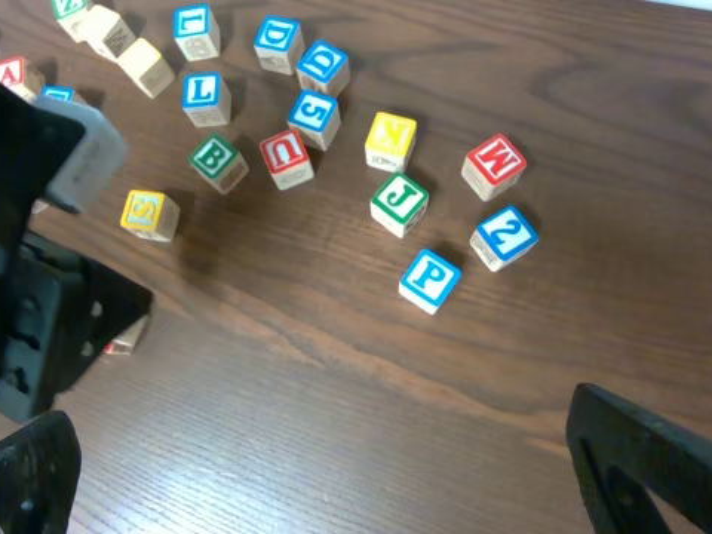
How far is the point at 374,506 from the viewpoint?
318 millimetres

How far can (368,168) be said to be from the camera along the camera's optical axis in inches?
14.84

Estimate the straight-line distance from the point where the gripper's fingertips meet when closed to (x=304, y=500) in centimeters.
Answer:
25.9

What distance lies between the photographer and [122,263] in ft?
1.22

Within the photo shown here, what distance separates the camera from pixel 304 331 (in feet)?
1.15

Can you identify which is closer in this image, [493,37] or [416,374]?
[416,374]

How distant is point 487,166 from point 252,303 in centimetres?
19.3

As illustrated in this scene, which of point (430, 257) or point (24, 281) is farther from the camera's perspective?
point (430, 257)

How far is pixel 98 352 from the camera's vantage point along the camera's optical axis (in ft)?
0.76

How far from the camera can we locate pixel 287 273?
360mm

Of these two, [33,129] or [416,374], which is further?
[416,374]

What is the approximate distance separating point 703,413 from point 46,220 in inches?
19.74

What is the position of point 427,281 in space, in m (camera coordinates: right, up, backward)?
(0.046, -0.009, -0.322)

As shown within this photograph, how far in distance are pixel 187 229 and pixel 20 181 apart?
199 mm

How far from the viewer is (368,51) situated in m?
0.40

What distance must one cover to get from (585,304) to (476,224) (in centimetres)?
9.0

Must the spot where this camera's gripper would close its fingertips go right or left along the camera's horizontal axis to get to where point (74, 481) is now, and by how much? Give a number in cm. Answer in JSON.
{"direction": "left", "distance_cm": 4.6}

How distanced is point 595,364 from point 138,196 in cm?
34.3

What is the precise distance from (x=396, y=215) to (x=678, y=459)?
27.0 centimetres

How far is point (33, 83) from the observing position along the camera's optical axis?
39.9 centimetres

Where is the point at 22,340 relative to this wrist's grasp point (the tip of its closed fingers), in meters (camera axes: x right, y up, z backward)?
(-0.124, 0.005, -0.085)

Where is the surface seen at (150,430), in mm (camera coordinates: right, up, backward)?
(-150, -120, -338)

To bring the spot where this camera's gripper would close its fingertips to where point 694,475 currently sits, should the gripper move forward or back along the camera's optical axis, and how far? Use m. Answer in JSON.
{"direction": "back", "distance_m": 0.025}

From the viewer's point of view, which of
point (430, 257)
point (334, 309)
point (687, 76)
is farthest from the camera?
point (687, 76)

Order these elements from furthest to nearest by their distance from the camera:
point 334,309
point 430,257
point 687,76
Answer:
point 687,76 > point 334,309 > point 430,257

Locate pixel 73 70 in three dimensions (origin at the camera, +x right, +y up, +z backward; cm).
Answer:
(-26.3, 18.3, -42.1)

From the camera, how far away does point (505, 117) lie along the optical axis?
380 millimetres
